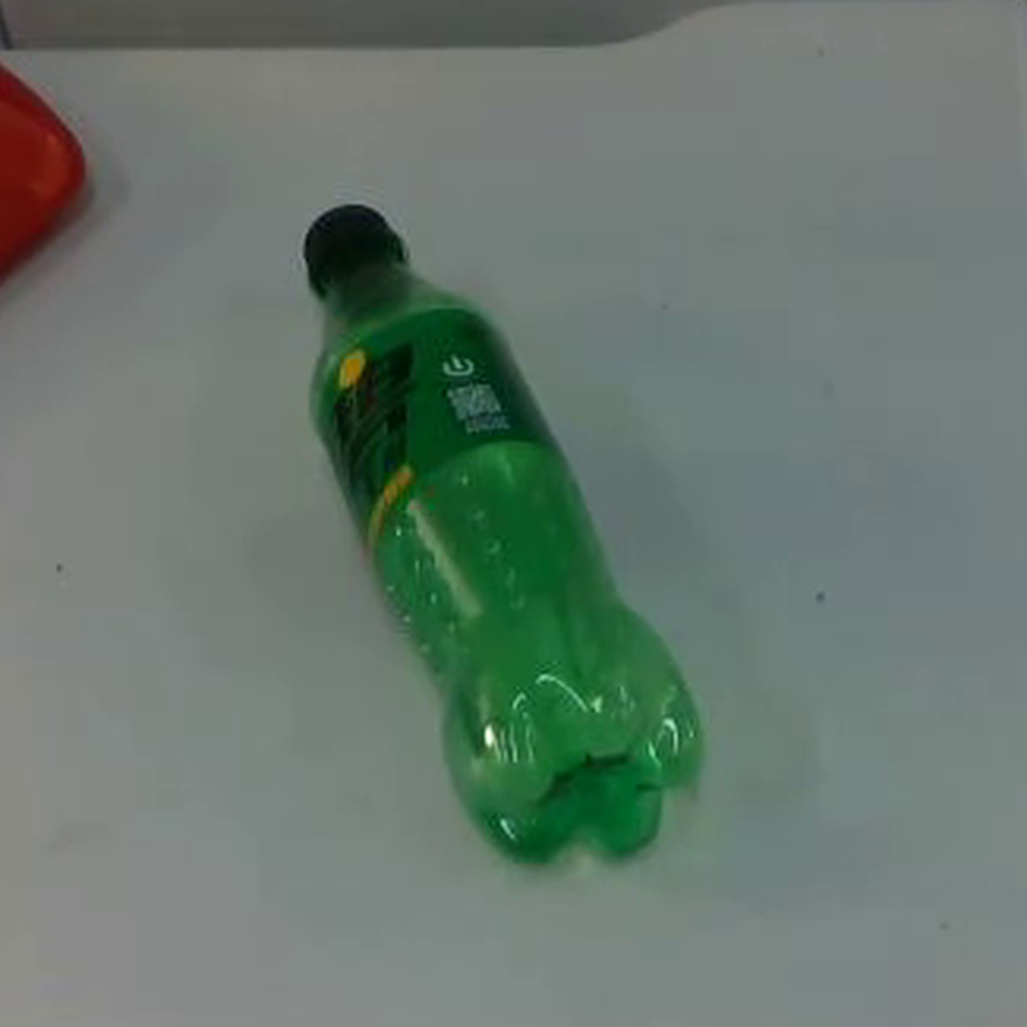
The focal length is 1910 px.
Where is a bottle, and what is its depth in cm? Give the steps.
Pixel: (568, 700)
Opposite edges: (381, 581), (575, 484)
Size in pixels = sqrt((575 - 381)**2 + (581 - 484)**2) = 217 px
True size ~ 5.6 cm
Depth = focal length * true size / size in pixels = 1910 * 5.6 / 217 = 49.3 cm
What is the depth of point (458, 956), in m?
0.457
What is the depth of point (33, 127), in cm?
65.1
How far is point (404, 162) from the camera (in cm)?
67.3
